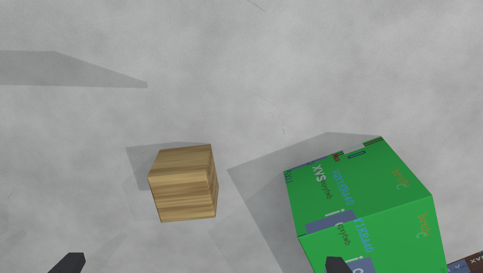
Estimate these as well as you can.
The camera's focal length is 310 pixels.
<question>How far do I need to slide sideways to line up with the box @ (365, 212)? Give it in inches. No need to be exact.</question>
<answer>4 right</answer>
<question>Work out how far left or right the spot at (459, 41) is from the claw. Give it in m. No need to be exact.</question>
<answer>0.17 right</answer>
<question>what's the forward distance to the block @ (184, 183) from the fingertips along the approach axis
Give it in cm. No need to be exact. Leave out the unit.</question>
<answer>11</answer>
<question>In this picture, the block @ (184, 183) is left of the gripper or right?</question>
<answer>left</answer>
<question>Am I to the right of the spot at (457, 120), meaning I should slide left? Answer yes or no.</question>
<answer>No.</answer>
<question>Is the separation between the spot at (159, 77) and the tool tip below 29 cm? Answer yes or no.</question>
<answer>Yes.</answer>
